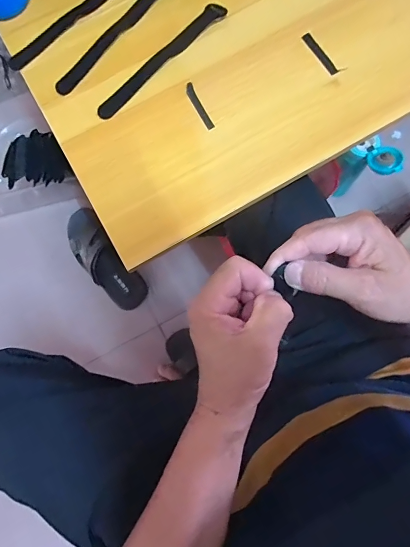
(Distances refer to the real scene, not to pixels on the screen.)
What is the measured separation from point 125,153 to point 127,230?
0.09 metres

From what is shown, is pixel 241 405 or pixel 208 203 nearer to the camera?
pixel 241 405

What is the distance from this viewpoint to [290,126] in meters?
0.45

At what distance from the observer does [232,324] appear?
0.29 metres

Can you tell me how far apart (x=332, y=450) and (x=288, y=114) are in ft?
1.16

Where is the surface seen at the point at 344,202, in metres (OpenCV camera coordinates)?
(0.325, -0.165, 0.919)

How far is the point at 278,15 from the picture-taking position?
46.1 cm

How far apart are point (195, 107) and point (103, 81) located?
0.374 ft

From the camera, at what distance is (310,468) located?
33.0 cm

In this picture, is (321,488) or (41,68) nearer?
(321,488)

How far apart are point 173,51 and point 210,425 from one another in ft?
1.36

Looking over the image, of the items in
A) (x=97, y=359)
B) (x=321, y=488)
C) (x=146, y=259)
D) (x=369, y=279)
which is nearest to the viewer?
(x=369, y=279)

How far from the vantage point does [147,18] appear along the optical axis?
0.47m

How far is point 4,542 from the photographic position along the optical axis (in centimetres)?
91.3

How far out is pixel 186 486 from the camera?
0.30 m

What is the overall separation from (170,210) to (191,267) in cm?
49.2

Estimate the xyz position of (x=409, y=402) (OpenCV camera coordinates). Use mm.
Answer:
(183, 115, 355)

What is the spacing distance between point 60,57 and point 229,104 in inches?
8.16

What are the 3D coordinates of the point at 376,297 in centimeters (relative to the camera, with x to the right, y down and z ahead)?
(12.3, 1.7, 28.1)

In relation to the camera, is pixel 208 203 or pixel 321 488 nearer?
pixel 321 488

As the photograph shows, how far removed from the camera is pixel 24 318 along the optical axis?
3.075ft

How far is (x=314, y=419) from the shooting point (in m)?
0.37

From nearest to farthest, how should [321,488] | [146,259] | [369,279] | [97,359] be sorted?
[369,279], [321,488], [146,259], [97,359]
